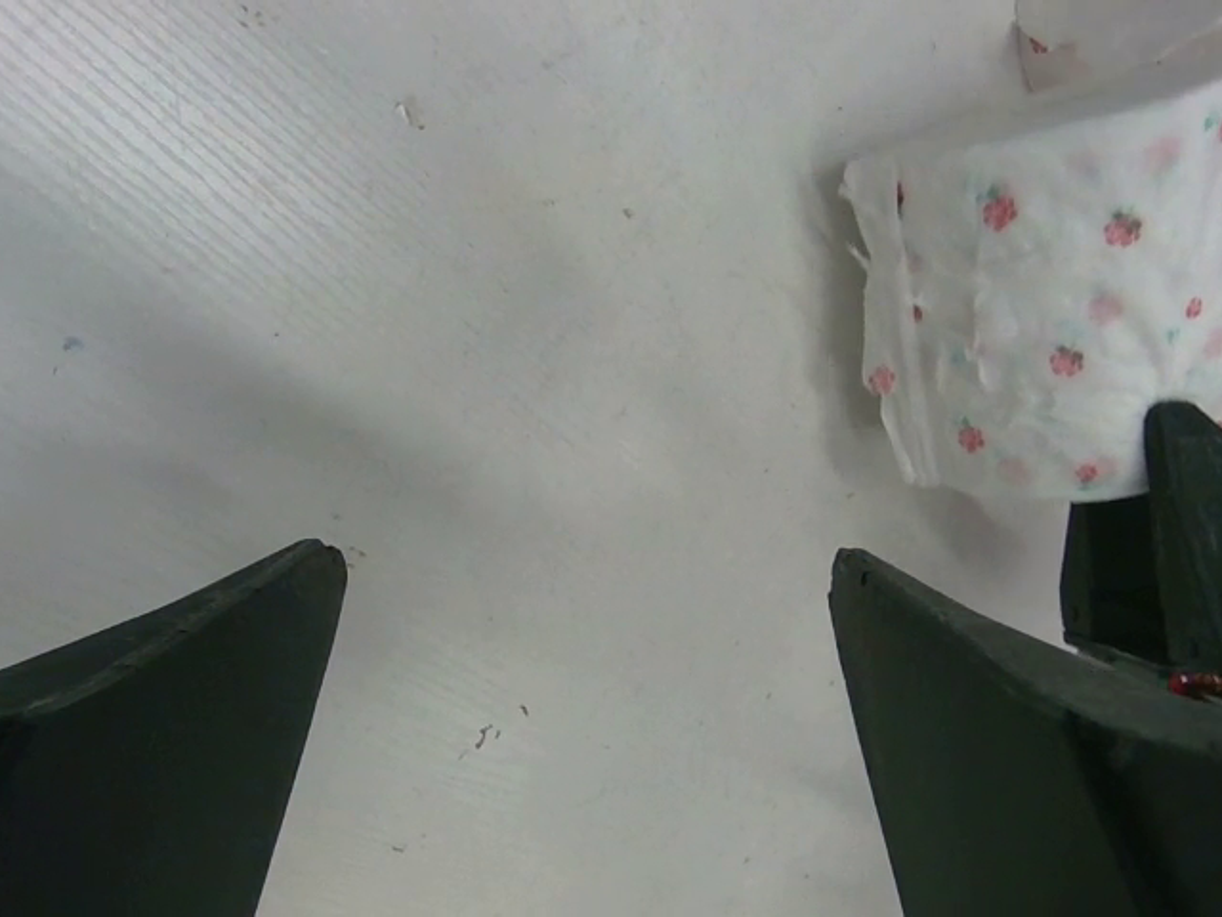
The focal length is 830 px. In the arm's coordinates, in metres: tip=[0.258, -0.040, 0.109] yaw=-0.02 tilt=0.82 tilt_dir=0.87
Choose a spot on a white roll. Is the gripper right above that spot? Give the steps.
White roll: pixel (1068, 268)
Where the gripper would land: (391, 444)
Offset right in the picture: about 0.176 m
Offset up in the picture: about 0.049 m
Picture right, in the arm's axes = (cos(yaw), sin(yaw)) = (cos(-0.02), sin(-0.02)) = (1.000, -0.020)
Picture up, in the arm's axes = (-sin(yaw), cos(yaw)) = (0.020, 1.000)
Move = offset right * picture right + offset up * picture up = 0.176 * (1.000, -0.020) + 0.049 * (0.020, 1.000) = (0.177, 0.045) m
New position = tip + move = (0.258, -0.040) + (0.177, 0.045) = (0.435, 0.005) m
Distance to move = sqrt(0.177^2 + 0.045^2) = 0.183 m
Lined up (within 0.02 m)? 0.183 >= 0.02, so no
